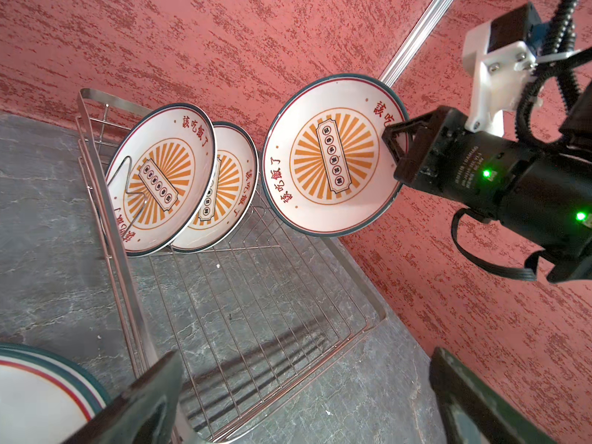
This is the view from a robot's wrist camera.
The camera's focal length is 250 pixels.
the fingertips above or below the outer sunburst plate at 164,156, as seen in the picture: below
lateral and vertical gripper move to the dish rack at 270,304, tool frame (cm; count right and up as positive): (-5.3, -20.5)
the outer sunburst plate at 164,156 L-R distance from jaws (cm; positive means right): -17.3
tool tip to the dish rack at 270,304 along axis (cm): 24.3
